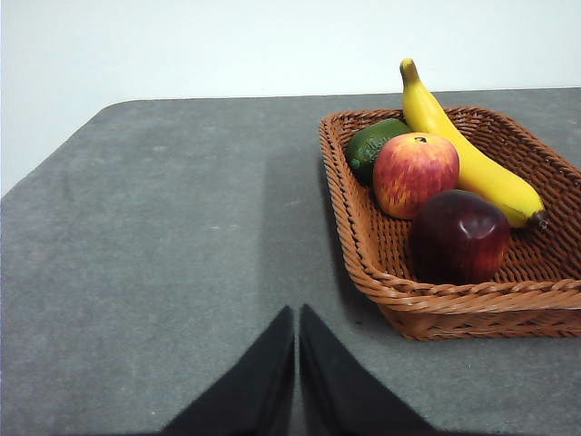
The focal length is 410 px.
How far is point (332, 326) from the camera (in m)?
0.272
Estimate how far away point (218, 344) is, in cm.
26.1
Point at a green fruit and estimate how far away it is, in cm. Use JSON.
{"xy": [375, 143], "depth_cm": 38.4}
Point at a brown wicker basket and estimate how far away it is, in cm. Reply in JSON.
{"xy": [435, 297], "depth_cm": 21.0}
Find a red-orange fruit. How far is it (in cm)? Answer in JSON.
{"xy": [415, 173], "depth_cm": 32.0}
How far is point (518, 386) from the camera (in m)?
0.234
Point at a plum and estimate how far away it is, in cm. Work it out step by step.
Position in the image: (459, 237)
Opposite edges: (409, 235), (507, 239)
Size in the image = √((507 - 409)² + (239 - 235)²) = 98 px
Actual size ≈ 6.3 cm
Depth = focal length · actual size / size in the image = 410 · 6.3 / 98 = 26.4 cm
